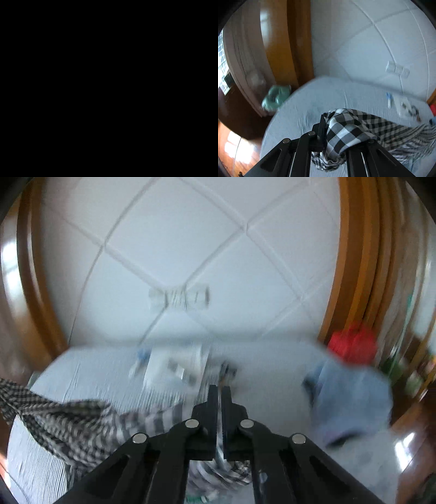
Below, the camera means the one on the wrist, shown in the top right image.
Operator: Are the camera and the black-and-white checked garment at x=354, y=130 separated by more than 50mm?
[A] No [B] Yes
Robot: B
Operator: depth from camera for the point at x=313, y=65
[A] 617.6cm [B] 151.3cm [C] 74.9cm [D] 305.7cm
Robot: C
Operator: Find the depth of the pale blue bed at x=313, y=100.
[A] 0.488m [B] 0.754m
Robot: A
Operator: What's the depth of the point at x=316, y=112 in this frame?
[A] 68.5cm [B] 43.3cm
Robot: B
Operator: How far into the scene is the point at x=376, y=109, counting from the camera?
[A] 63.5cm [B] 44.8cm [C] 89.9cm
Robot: B
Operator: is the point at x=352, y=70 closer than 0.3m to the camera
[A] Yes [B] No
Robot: B
